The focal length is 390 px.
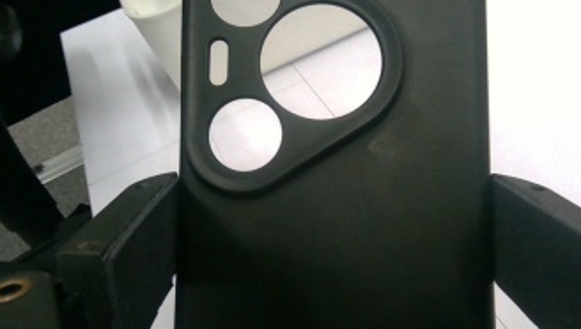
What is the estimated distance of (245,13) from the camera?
29.0cm

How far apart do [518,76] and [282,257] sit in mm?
286

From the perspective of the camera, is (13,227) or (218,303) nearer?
(218,303)

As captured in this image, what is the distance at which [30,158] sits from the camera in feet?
4.832

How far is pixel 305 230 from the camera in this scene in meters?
0.084

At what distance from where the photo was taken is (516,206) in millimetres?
77

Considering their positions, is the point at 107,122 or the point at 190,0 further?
the point at 107,122

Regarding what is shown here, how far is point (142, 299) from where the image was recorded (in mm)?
70

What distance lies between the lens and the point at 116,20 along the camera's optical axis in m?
0.465

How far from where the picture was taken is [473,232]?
0.271 feet

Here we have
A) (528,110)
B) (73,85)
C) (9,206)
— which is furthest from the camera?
(9,206)

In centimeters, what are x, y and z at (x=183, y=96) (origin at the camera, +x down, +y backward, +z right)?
(-1.5, -8.7, -2.4)

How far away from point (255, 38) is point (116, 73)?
1.192ft

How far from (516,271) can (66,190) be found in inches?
59.87

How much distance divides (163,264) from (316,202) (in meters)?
0.034

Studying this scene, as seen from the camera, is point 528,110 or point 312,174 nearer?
point 312,174

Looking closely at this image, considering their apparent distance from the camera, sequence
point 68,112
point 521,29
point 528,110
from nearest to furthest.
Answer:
point 528,110 → point 521,29 → point 68,112

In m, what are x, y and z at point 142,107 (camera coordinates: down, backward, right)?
(-0.053, -0.361, -0.137)

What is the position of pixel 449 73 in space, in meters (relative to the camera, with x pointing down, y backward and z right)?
(-0.020, -0.085, 0.035)

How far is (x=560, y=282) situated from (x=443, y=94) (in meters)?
0.043

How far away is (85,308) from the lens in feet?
0.194

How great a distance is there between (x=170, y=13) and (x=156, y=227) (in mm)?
230

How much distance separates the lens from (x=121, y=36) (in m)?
0.442
